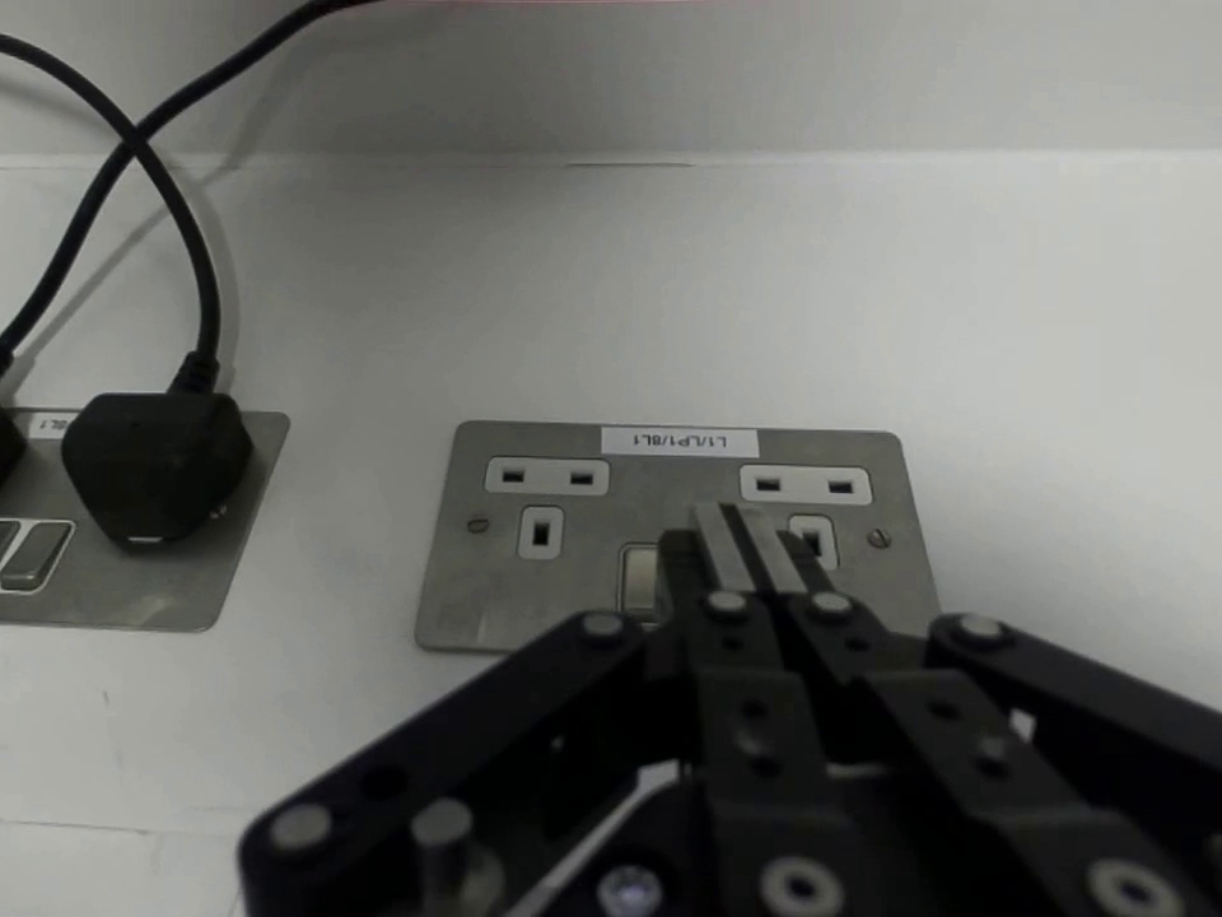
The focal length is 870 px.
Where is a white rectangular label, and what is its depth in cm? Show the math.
Location: (629, 441)
Edges: (602, 439), (758, 444)
Size in pixels = √((758 - 602)² + (444 - 439)²) = 156 px
Real size ≈ 5.1 cm
Distance from the camera = focal length × real size / size in pixels = 870 × 5.1 / 156 = 28.4 cm
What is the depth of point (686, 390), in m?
0.303
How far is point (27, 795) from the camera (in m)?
0.223
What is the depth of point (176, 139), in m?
0.409
